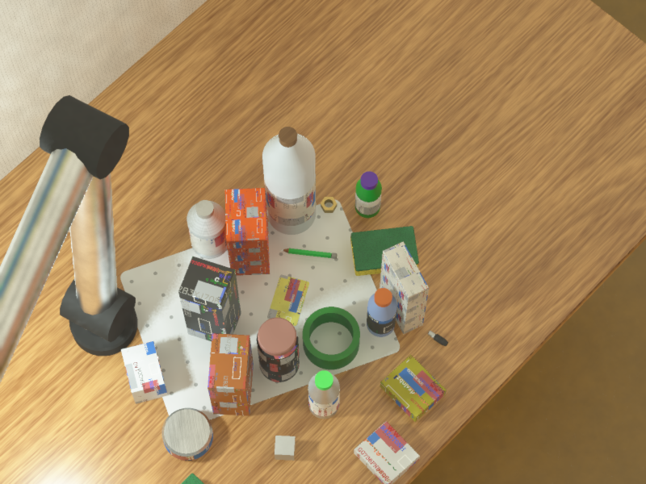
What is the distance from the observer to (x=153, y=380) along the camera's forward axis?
8.956 ft

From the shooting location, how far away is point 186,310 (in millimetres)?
2717

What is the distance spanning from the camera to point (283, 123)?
2991 mm

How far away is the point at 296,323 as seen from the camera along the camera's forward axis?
2836mm

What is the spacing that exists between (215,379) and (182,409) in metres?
0.132

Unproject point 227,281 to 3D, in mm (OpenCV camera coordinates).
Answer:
(-156, 65, 2645)

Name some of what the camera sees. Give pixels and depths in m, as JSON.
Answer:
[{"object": "bottle", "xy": [381, 313], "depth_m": 2.733}, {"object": "pencil", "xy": [311, 253], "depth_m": 2.878}]

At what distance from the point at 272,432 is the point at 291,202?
393 mm

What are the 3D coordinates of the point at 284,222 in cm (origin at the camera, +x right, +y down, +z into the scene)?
(-6.7, -3.5, 285.4)

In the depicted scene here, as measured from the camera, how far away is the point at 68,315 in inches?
107.44

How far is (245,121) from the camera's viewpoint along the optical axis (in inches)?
117.81

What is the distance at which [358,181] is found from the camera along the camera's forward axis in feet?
9.351

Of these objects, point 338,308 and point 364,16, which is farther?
point 364,16

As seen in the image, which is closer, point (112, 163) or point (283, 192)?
point (112, 163)

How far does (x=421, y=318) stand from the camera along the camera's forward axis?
279.7 cm

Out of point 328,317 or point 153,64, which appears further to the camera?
point 153,64

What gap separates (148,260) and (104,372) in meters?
0.218

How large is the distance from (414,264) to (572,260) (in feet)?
1.158
